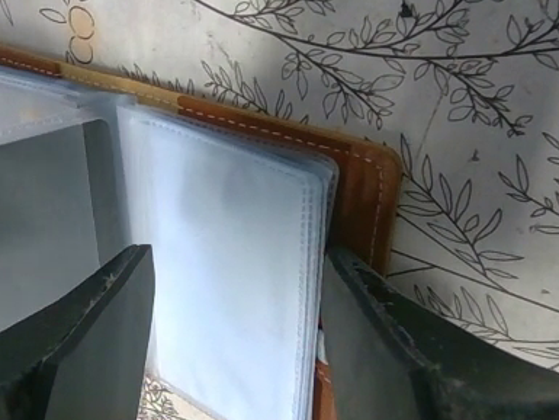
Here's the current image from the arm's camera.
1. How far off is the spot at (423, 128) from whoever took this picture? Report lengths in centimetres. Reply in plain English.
The camera sees the spot at (423, 128) at a depth of 13.0 cm.
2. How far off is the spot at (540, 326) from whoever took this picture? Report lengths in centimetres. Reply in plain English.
The camera sees the spot at (540, 326) at a depth of 13.7 cm.
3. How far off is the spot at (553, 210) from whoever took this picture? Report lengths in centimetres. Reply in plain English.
The camera sees the spot at (553, 210) at a depth of 12.4 cm.
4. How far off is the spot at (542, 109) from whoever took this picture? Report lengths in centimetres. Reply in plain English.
The camera sees the spot at (542, 109) at a depth of 11.6 cm.
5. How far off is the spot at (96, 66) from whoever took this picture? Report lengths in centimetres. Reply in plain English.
The camera sees the spot at (96, 66) at a depth of 17.1 cm.
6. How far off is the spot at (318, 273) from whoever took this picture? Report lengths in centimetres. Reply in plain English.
The camera sees the spot at (318, 273) at a depth of 14.9 cm.
